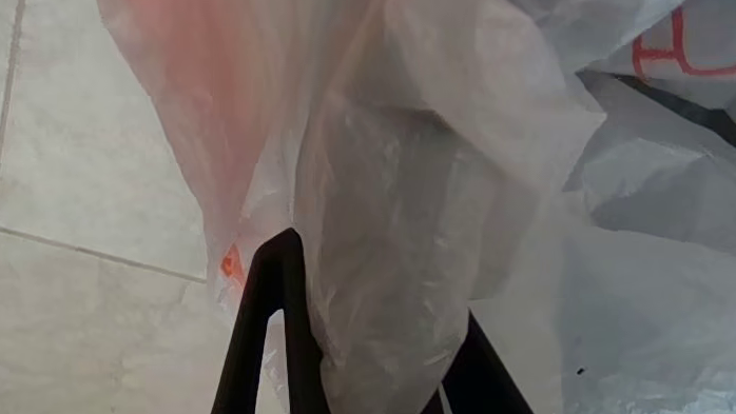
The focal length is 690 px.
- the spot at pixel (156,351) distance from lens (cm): 41.5
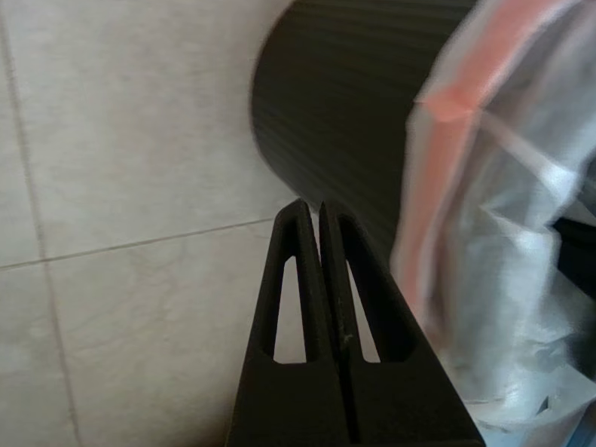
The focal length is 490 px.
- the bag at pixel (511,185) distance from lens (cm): 17.5
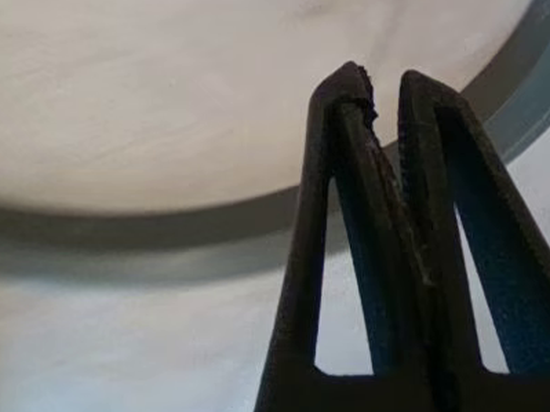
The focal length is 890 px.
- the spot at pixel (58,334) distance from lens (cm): 36.4
